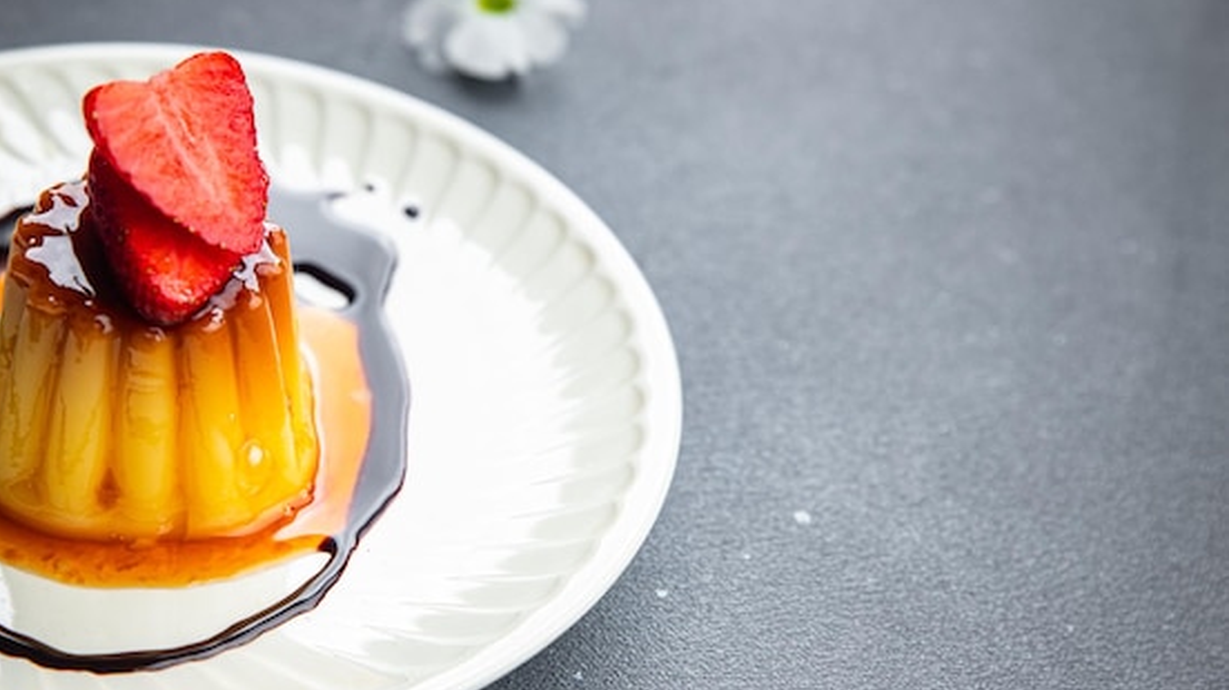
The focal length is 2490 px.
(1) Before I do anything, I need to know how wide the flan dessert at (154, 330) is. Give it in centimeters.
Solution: About 4.8 centimetres
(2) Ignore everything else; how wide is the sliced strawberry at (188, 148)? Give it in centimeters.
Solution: About 3.2 centimetres
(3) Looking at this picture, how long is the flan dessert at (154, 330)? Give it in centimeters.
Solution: About 7.8 centimetres
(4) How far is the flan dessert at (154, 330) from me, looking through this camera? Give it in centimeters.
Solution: About 40.0 centimetres
